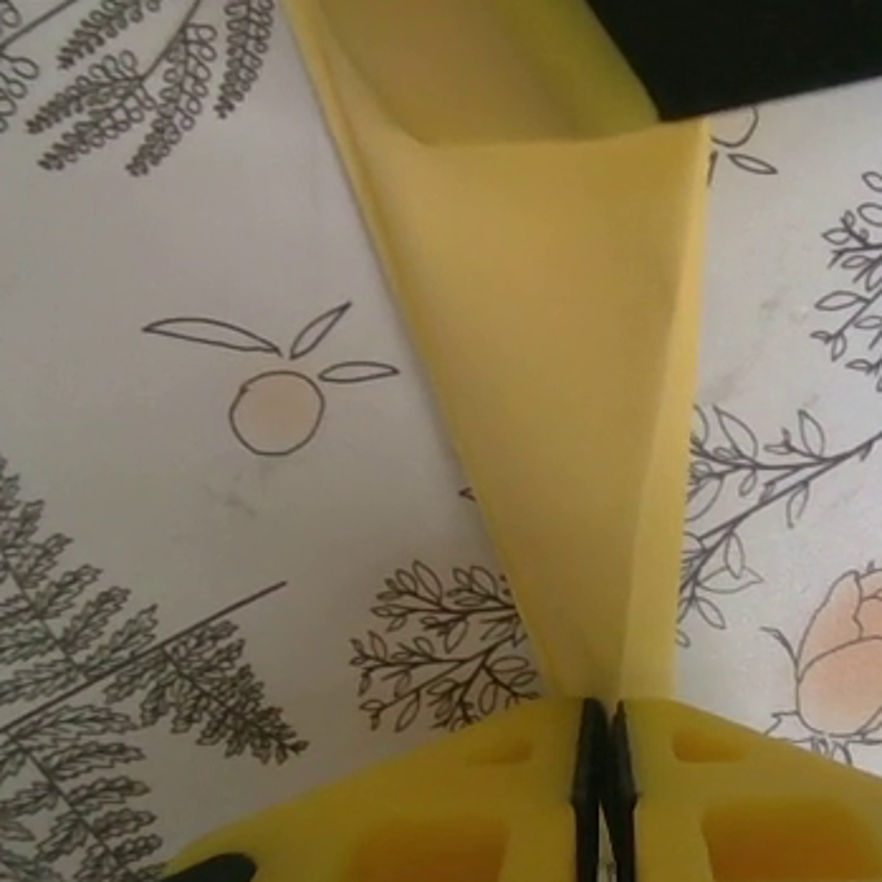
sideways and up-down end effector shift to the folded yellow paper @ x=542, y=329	Left by 0.2 inches, up by 1.4 inches.
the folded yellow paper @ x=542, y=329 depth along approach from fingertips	0.7 inches.
